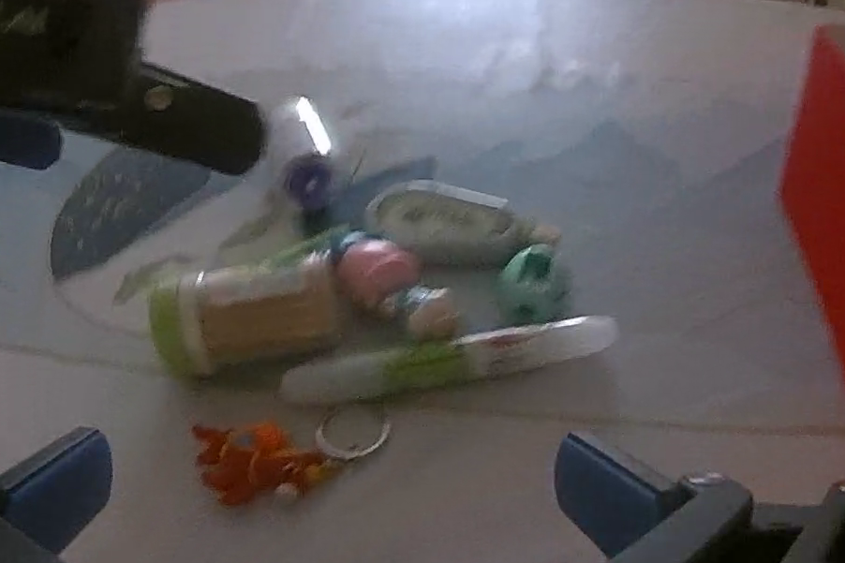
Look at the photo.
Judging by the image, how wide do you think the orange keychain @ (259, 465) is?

about 2.9 centimeters

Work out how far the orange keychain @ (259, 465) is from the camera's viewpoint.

about 26.3 centimeters

